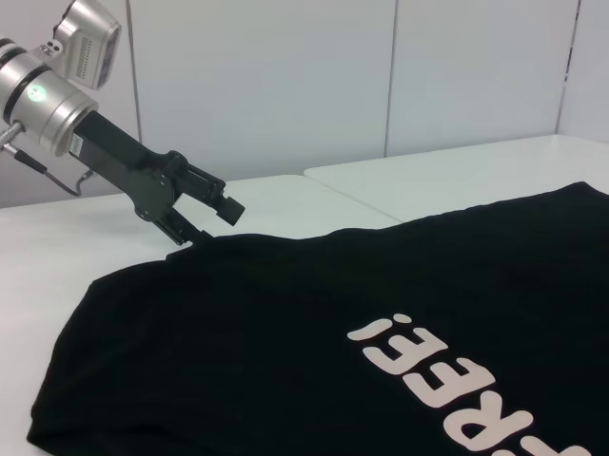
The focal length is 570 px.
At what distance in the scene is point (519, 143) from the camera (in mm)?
1077

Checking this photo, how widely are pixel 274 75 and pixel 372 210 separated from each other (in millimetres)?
281

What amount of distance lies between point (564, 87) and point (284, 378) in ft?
3.139

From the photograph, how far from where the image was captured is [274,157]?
2.934 ft

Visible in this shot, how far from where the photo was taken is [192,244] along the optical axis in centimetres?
56.7

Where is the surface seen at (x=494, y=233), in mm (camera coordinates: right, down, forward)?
(198, 4, 623)

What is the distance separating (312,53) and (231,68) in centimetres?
12.7

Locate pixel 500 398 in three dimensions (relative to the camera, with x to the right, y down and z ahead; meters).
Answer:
(0.115, 0.102, 0.351)

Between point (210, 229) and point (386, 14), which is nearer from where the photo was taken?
point (210, 229)

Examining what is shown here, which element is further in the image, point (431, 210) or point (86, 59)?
point (431, 210)

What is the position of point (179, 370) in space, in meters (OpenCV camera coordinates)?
(-0.084, 0.091, 0.371)

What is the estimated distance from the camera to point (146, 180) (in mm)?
533

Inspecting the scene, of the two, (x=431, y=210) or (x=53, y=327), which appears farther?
(x=431, y=210)

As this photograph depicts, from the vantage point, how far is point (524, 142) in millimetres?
1086

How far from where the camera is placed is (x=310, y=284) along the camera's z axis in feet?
1.618

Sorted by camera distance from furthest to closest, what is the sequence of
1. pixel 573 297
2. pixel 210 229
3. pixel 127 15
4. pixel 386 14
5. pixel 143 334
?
pixel 386 14
pixel 127 15
pixel 210 229
pixel 573 297
pixel 143 334

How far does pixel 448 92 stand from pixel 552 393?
724mm

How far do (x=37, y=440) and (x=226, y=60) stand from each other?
0.610m

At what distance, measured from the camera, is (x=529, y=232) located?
63.0 centimetres

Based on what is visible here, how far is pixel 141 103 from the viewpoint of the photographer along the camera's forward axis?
2.573 feet

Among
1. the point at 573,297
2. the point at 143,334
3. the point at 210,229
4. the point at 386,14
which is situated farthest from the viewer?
the point at 386,14

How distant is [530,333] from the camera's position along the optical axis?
0.428 metres

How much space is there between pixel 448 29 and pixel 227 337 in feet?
2.387
